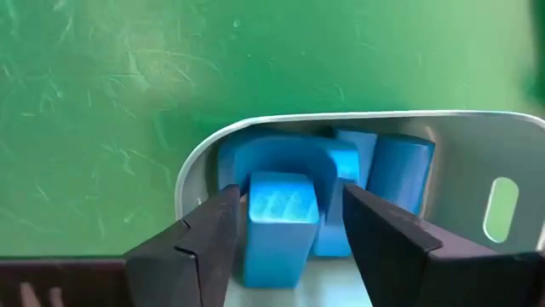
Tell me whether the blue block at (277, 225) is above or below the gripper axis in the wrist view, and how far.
down: 0.012 m
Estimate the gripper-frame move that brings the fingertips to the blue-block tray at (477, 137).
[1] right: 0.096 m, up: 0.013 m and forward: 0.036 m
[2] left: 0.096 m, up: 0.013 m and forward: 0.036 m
1
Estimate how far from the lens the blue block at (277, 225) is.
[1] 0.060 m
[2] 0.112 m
2
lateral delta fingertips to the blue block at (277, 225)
left: 0.007 m
